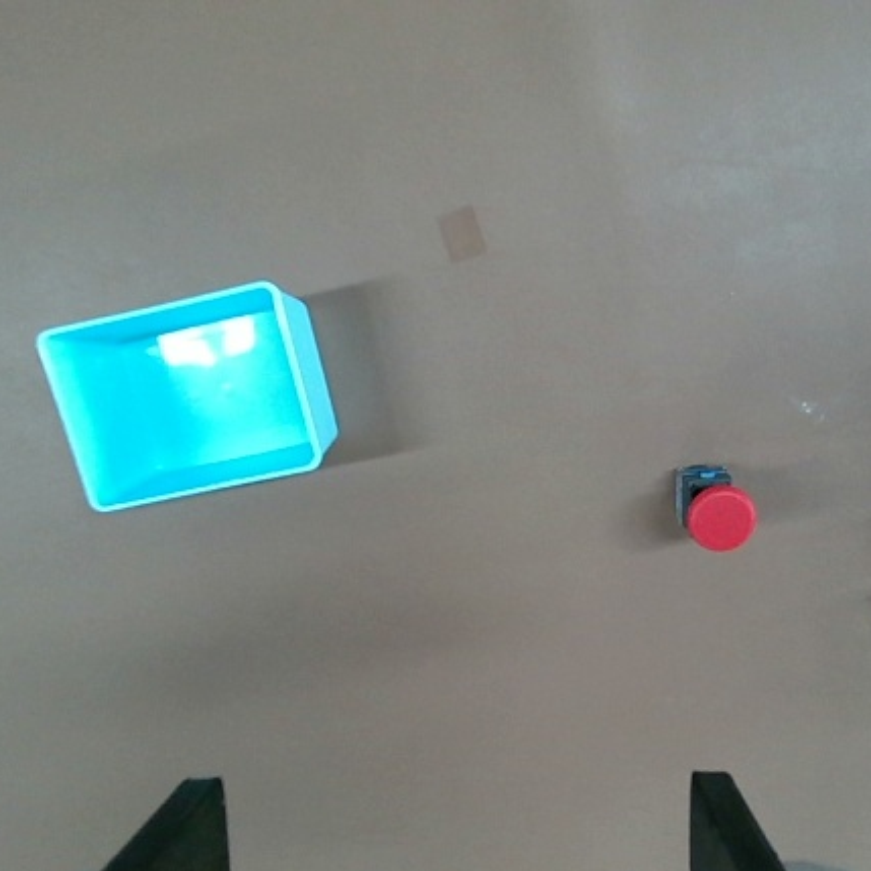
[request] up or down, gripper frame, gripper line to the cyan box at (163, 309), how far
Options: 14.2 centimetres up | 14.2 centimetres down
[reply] 14.2 centimetres up
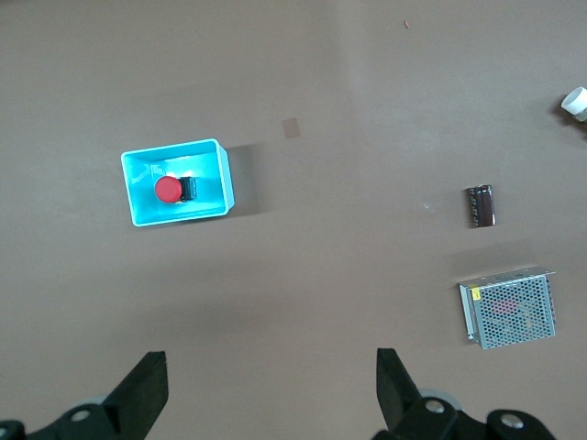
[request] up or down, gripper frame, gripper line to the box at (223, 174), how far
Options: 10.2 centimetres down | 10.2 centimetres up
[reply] 10.2 centimetres up
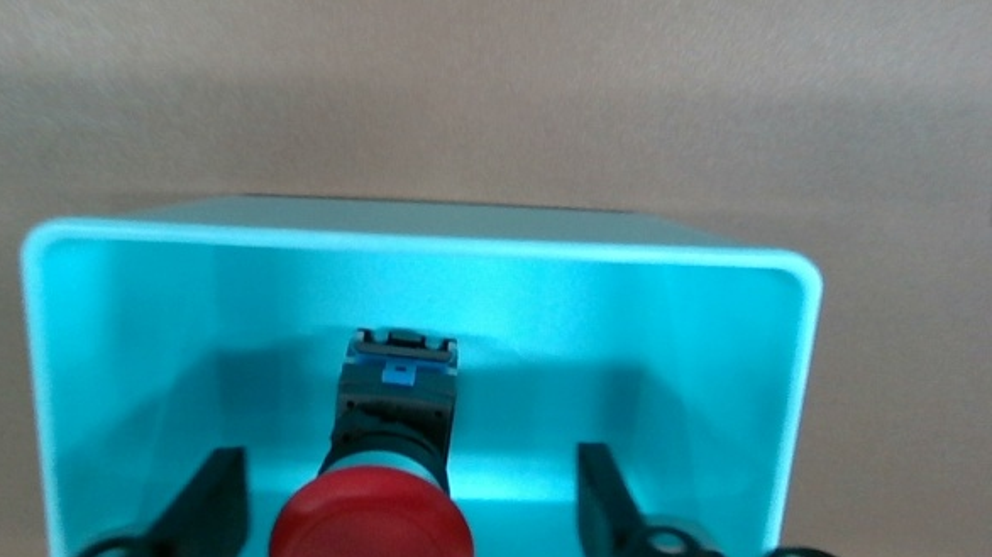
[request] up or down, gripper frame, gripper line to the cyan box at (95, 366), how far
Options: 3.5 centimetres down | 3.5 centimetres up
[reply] 3.5 centimetres up
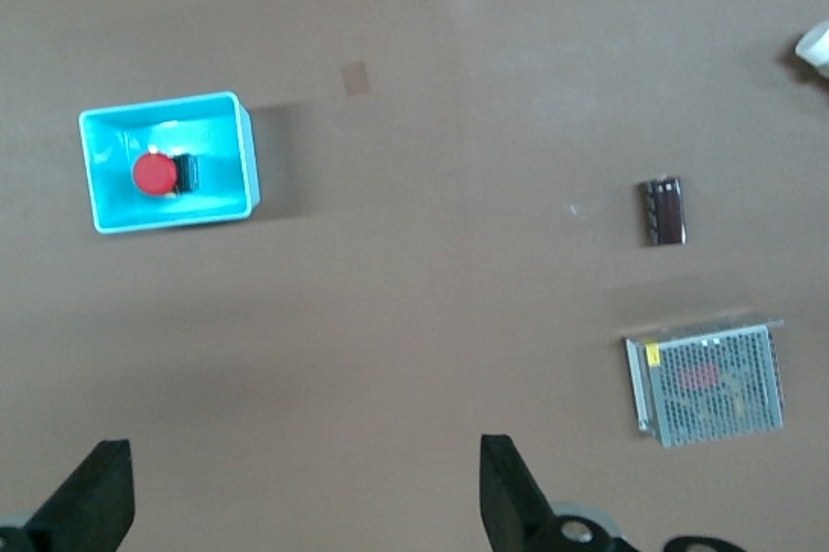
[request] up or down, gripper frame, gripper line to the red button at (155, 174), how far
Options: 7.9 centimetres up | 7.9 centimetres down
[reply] 7.9 centimetres up
